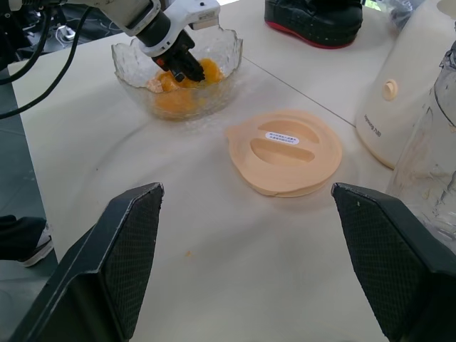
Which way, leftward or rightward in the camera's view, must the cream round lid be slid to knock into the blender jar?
rightward
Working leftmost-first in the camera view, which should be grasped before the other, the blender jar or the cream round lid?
the cream round lid
